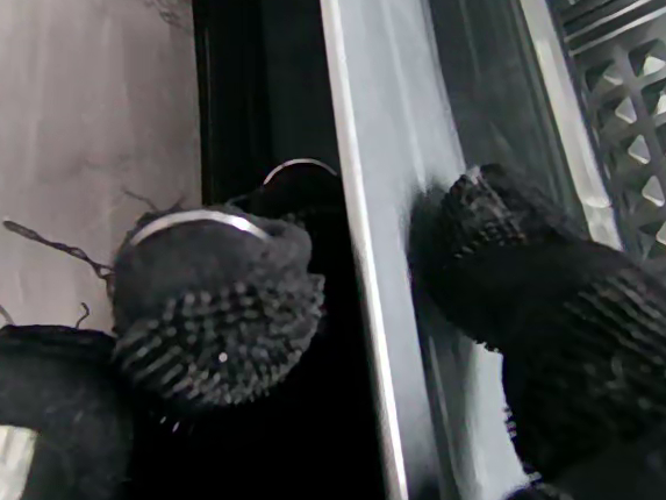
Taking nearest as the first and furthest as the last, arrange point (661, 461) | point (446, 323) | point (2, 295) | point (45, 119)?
point (661, 461), point (446, 323), point (2, 295), point (45, 119)

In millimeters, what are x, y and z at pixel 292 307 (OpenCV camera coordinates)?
(-5, 7, 76)

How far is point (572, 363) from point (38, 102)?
0.503 feet

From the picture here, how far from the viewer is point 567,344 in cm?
7.5

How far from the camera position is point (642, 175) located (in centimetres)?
28.4

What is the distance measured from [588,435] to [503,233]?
0.03 metres

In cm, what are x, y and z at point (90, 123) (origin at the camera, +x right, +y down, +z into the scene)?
(-7.0, -3.7, 18.1)

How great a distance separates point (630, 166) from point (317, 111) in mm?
165

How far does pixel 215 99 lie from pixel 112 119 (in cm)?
3.4

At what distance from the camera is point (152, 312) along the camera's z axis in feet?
0.23

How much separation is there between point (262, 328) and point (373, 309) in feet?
0.07

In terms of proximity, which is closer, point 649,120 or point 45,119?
point 45,119

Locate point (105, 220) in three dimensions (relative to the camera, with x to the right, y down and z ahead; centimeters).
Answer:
(-6.3, -0.8, 17.5)

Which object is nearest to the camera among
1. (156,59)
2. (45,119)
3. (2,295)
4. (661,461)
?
(661,461)

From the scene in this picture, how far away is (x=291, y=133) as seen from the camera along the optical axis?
0.20 metres

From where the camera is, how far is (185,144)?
20.8cm

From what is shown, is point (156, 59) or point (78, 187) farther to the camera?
point (156, 59)

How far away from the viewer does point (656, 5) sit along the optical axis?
11.19 inches

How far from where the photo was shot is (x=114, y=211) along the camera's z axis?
0.18 metres

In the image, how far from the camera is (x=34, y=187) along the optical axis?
0.528 ft

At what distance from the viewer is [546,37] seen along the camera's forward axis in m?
0.25

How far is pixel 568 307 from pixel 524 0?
0.21 metres
